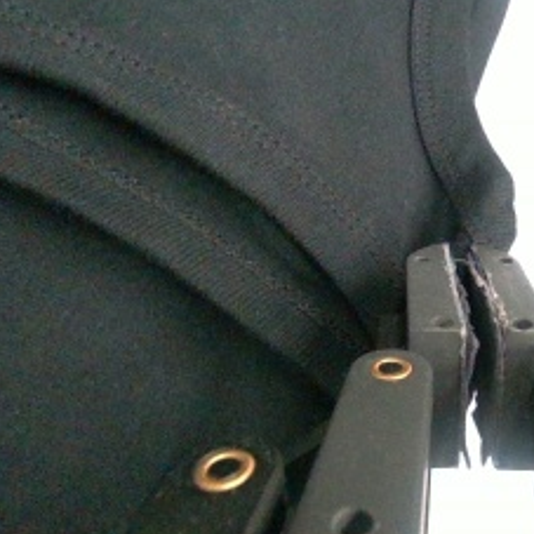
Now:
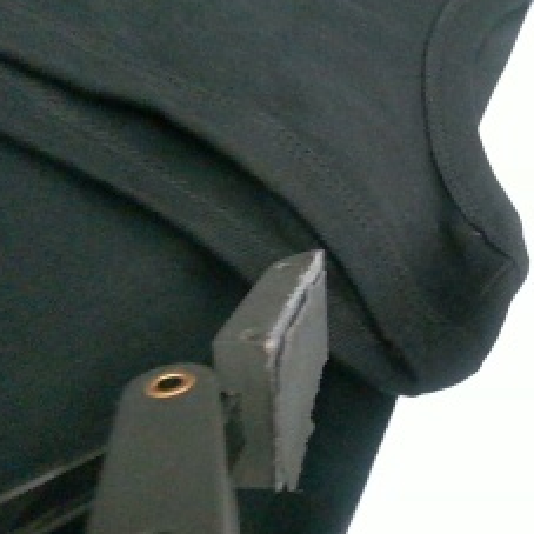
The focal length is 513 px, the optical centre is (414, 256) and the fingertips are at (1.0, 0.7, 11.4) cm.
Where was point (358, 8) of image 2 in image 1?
out of view
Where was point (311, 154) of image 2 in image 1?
[284, 142]
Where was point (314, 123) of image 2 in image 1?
[281, 104]
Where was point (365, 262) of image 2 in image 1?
[355, 270]
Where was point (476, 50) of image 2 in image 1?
out of view
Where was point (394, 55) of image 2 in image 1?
[378, 3]
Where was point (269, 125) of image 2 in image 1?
[228, 112]
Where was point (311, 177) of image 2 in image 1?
[284, 173]
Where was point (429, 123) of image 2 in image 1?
[415, 91]
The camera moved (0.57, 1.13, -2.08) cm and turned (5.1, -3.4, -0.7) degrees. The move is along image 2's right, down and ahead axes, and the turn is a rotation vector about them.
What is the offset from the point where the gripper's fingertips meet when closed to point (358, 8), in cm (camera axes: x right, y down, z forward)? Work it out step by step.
In image 1: out of view, so can't triangulate
Estimated depth ≈ 16.5 cm
Right of the camera = (x − centre x) × depth ÷ focal length = (358 − 414) × 16.5 ÷ 513 = -1.8 cm
Down from the camera = (y − centre y) × depth ÷ focal length = (8 − 256) × 16.5 ÷ 513 = -8.0 cm
Offset = (right, down, depth) − fingertips = (-1.8, -8.0, 16.5) − (1.0, 0.7, 11.4) = (-2.8, -8.7, 5.1) cm
Would the fingertips close on that exact spot? no
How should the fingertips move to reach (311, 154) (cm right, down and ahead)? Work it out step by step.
In image 1: (284, 142)
Lens distortion: small
Corrected for the turn = (284, 142) rotated by (-5.1, 3.4, 0.7) degrees = (319, 189)
Disparity in y = 189 − 154 = 35 px
Pixels from centre = 189 − 256 = -67 px
Depth = (focal length × move down − pixels from centre × move ahead) ÷ disparity = (513 × 1.13 − (-67) × (-2.08)) ÷ 35 = (579.69 − 139.36) ÷ 35 = 440.33 ÷ 35 = 12.6 cm
Right of the camera = (x − centre x) × depth ÷ focal length = (311 − 414) × 12.6 ÷ 513 = -2.5 cm
Down from the camera = (y − centre y) × depth ÷ focal length = (154 − 256) × 12.6 ÷ 513 = -2.5 cm
Offset = (right, down, depth) − fingertips = (-2.5, -2.5, 12.6) − (1.0, 0.7, 11.4) = (-3.5, -3.2, 1.2) cm
Would the fingertips close on that exact spot? no
